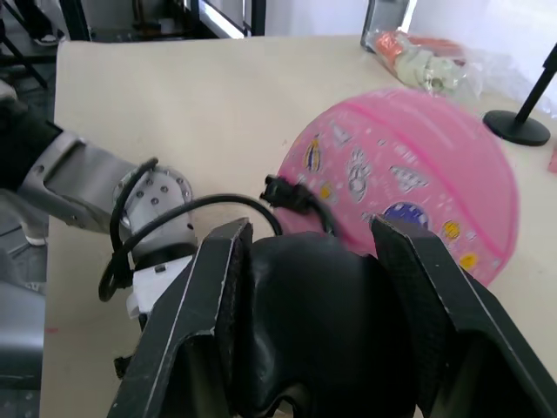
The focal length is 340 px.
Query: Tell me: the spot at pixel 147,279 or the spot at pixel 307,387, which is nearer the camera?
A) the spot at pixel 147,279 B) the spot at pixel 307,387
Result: B)
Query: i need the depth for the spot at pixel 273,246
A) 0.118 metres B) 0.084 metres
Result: B)
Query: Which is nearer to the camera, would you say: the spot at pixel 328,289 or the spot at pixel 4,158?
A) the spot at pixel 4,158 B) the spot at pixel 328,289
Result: B)
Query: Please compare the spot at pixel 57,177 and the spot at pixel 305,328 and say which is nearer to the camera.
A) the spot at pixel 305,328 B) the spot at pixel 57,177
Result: A)
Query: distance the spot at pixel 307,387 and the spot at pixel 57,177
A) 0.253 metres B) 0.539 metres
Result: A)
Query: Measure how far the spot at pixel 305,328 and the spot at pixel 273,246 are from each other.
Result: 0.023 metres
